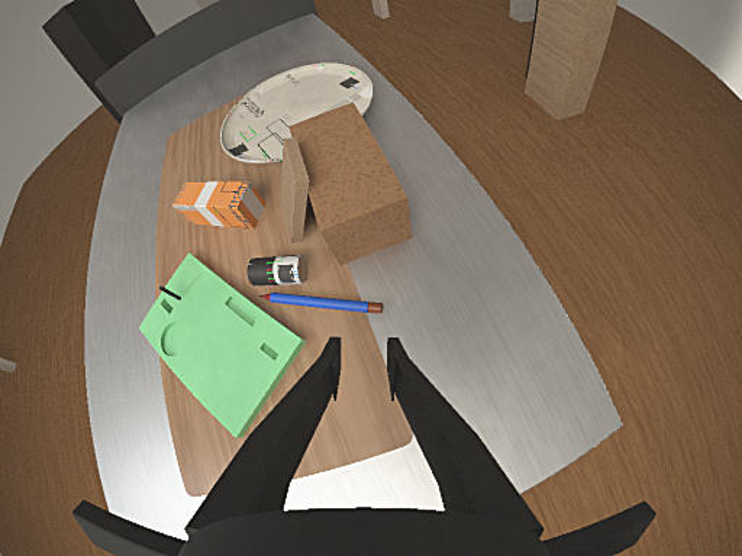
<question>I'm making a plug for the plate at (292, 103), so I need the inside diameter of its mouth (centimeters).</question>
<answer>21.7</answer>
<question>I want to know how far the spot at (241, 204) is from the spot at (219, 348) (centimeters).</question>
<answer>13.8</answer>
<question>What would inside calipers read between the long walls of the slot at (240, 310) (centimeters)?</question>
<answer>0.9</answer>
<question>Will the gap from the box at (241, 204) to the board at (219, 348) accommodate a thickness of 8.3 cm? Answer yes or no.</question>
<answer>No</answer>
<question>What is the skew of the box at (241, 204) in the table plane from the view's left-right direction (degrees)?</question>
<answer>13</answer>
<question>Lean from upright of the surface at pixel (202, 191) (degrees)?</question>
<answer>90</answer>
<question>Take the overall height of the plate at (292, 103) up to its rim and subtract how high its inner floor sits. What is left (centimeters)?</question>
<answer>1.2</answer>
